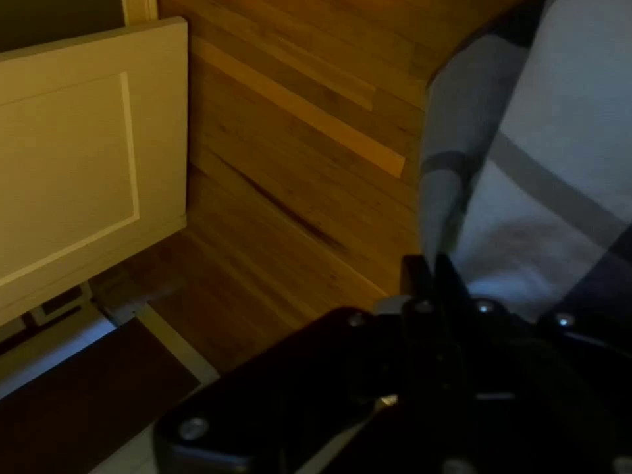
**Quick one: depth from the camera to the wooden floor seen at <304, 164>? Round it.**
56 inches

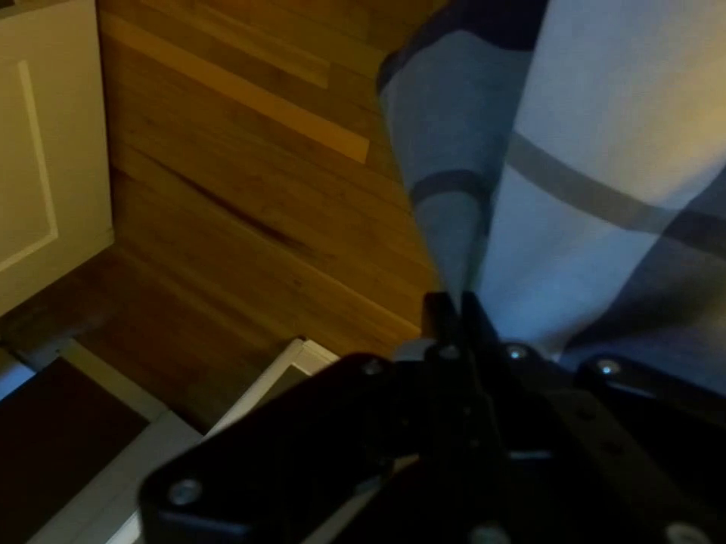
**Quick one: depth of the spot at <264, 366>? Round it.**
77 inches

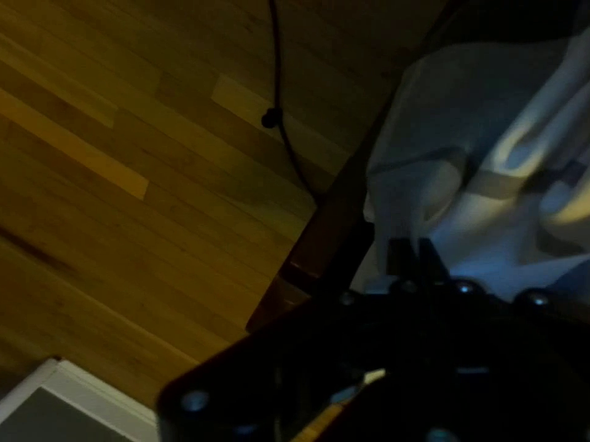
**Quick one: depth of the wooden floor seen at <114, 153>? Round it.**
44 inches

